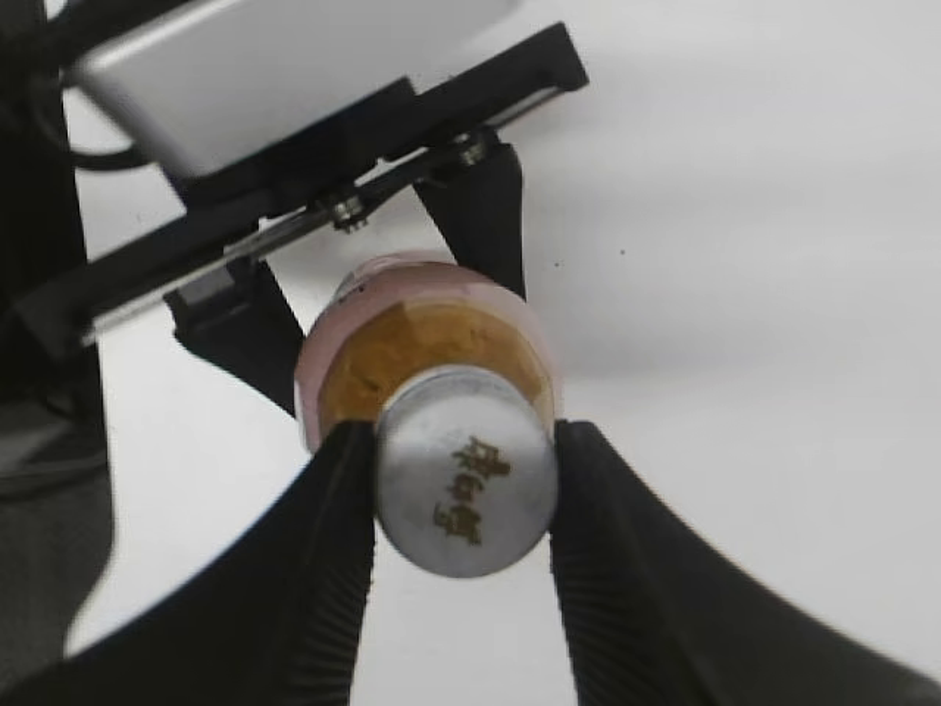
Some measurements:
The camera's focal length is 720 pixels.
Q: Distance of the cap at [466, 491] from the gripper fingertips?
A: 25mm, roughly.
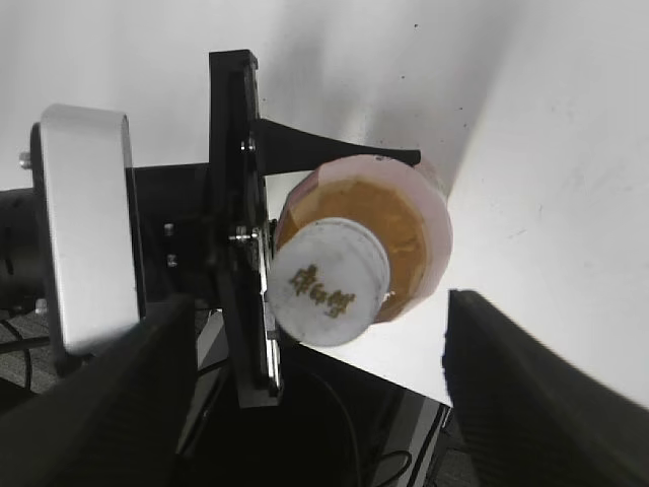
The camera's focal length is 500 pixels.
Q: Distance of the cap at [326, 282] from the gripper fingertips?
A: 16mm, roughly.
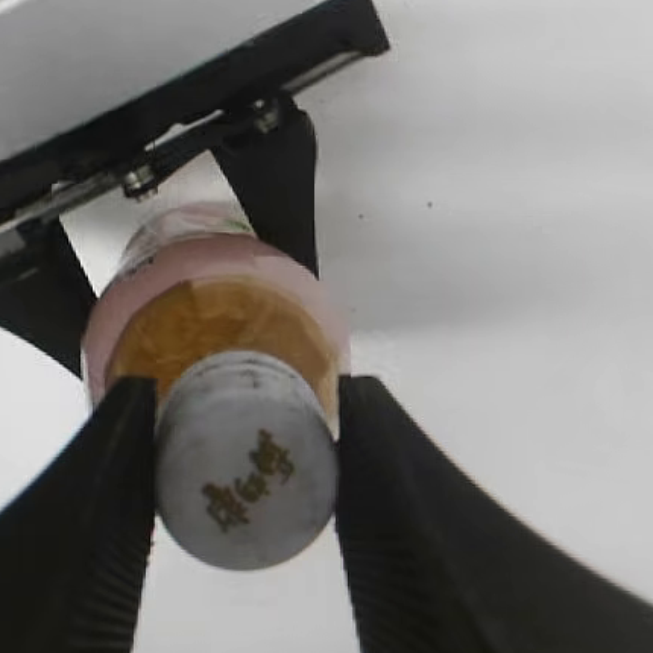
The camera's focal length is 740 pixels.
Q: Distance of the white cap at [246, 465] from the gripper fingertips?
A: 20mm, roughly.
